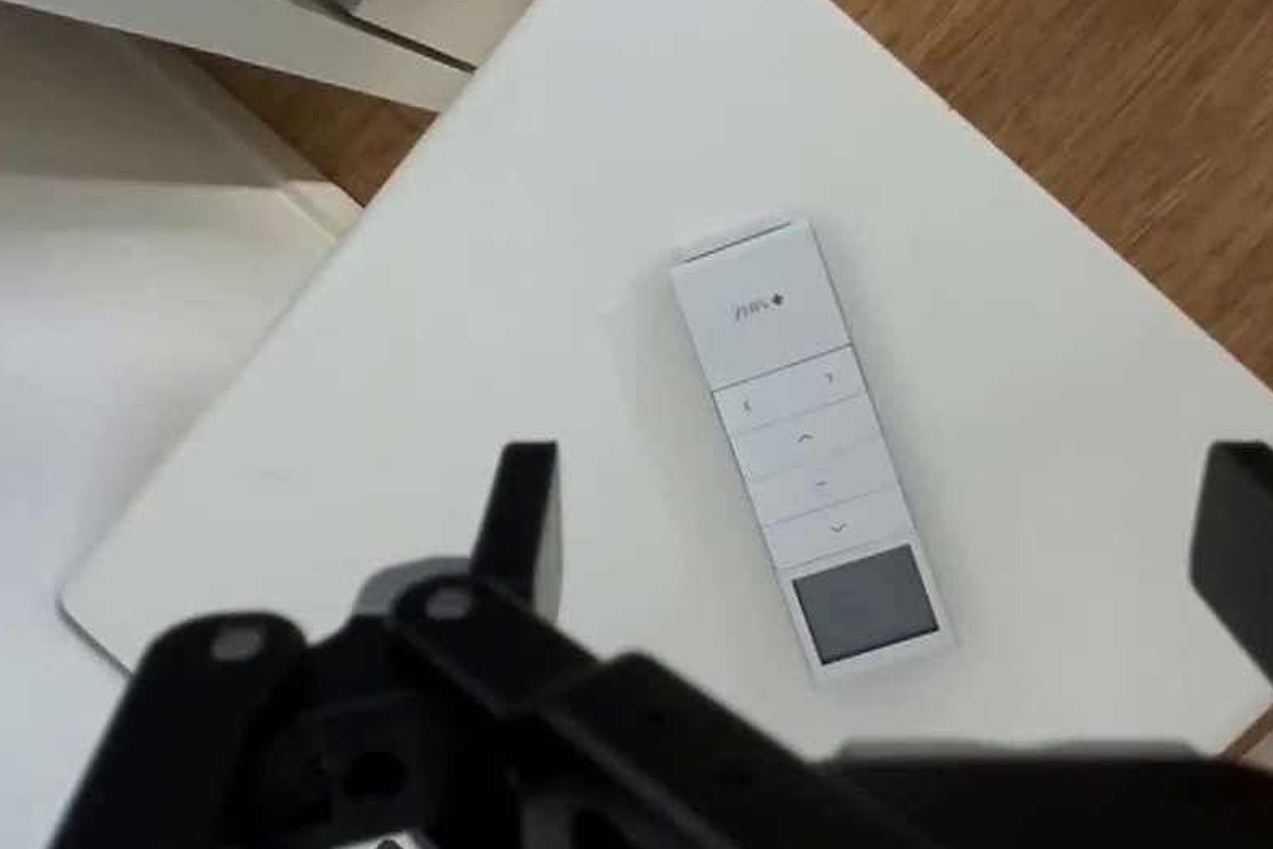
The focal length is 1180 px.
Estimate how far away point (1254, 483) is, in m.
0.146
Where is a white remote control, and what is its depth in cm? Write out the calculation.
Pixel: (759, 305)
Opposite edges: (736, 239), (883, 663)
Apparent size = √((883 - 736)² + (663 - 239)²) = 449 px
Real size ≈ 12.8 cm
Depth = focal length × real size / apparent size = 1180 × 12.8 / 449 = 33.6 cm
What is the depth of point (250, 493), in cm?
37.6
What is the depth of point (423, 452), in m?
0.366
